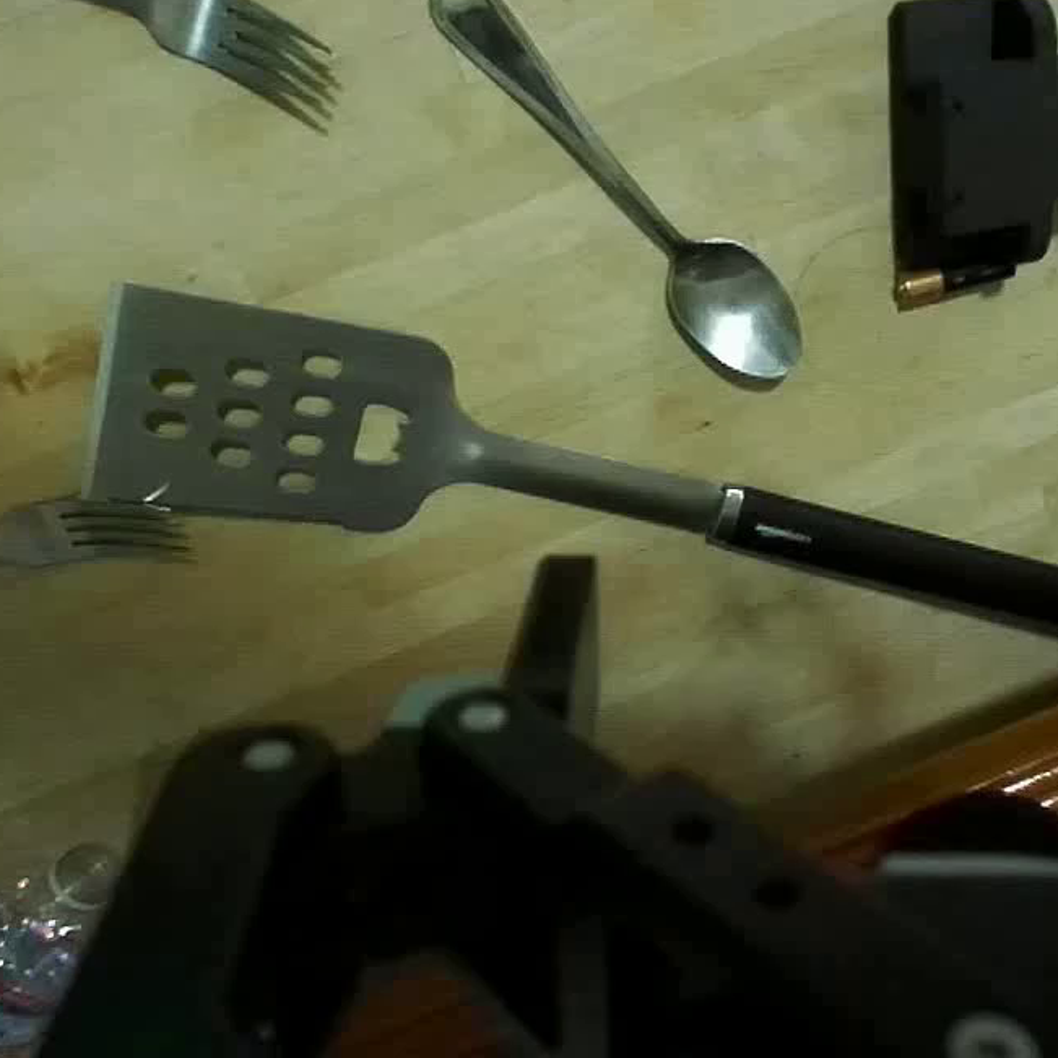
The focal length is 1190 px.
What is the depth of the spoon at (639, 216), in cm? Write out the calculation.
Real span ≈ 19.0 cm
Endpoints: (429, 4), (791, 370)
Span in the image = √((791 - 429)² + (370 - 4)²) = 515 px
Depth = focal length · real span / span in the image = 1190 · 19.0 / 515 = 43.9 cm
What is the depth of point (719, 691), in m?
0.571
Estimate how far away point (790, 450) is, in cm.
52.2
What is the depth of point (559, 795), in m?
0.100
